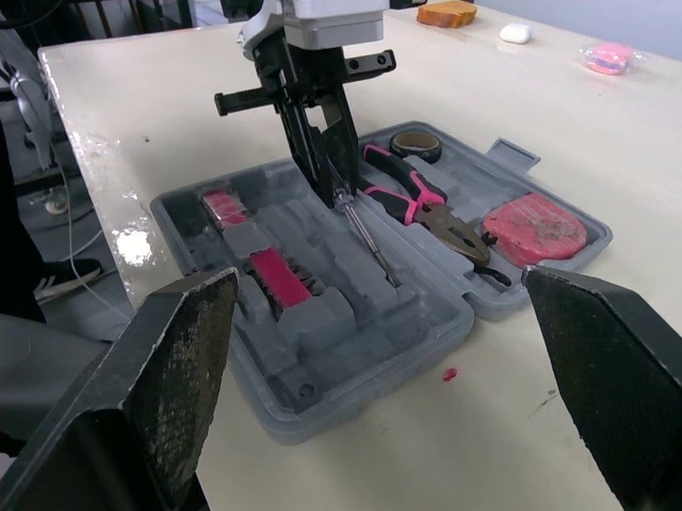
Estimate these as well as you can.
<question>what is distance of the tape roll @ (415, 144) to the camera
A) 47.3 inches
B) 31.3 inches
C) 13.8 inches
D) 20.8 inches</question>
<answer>C)</answer>
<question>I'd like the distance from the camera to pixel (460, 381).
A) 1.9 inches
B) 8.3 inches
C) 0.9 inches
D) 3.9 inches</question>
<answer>B)</answer>
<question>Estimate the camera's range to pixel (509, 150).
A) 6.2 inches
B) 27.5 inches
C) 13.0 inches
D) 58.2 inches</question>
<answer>C)</answer>
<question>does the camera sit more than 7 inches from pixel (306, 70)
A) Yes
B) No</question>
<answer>A)</answer>
